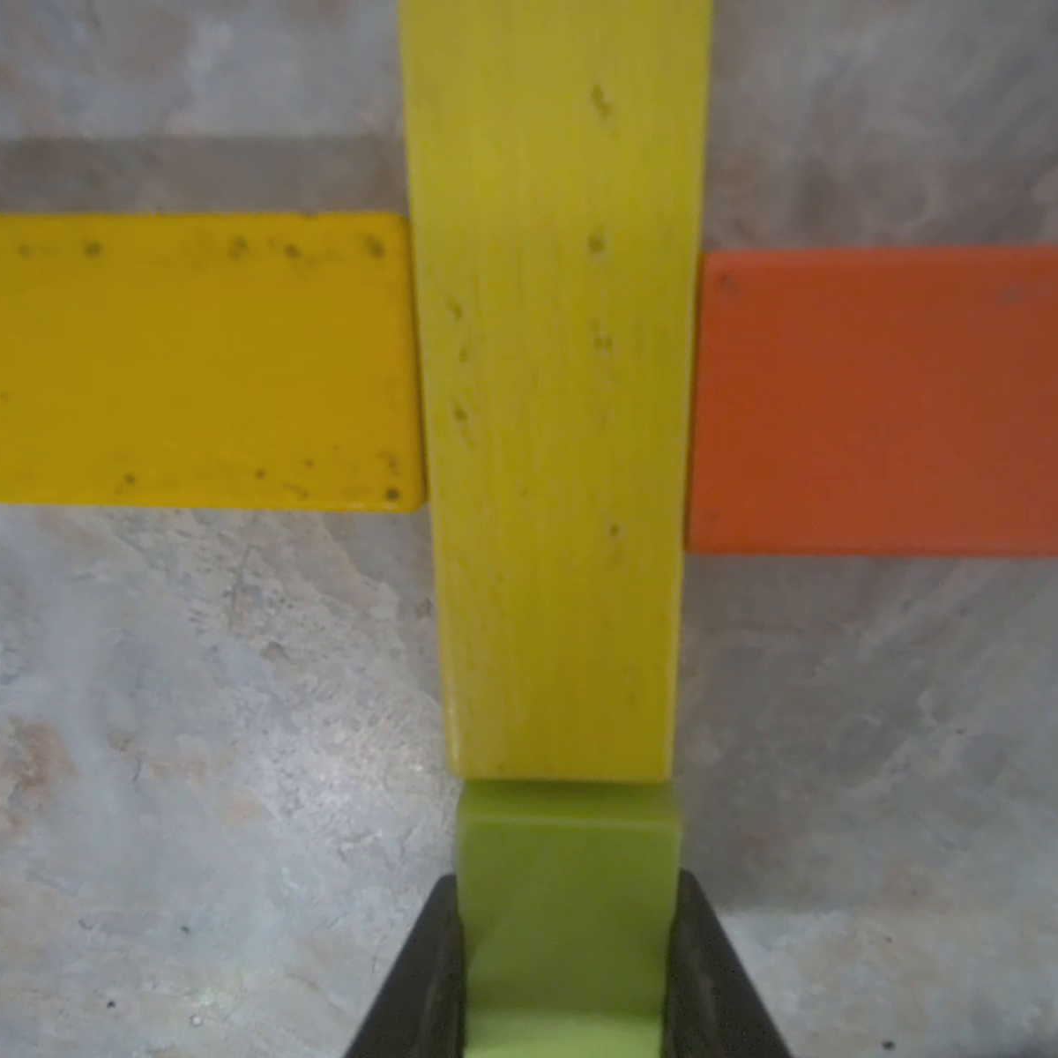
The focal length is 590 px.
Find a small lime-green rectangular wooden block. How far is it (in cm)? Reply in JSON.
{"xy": [569, 829], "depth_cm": 7.4}
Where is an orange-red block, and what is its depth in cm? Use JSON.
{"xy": [1005, 398], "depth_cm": 6.1}
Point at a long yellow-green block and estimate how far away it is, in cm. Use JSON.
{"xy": [556, 393], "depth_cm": 6.3}
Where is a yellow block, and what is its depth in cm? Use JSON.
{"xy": [144, 362], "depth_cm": 6.6}
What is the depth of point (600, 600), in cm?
6.9
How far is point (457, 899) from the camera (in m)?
0.080
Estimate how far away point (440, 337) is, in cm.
6.2
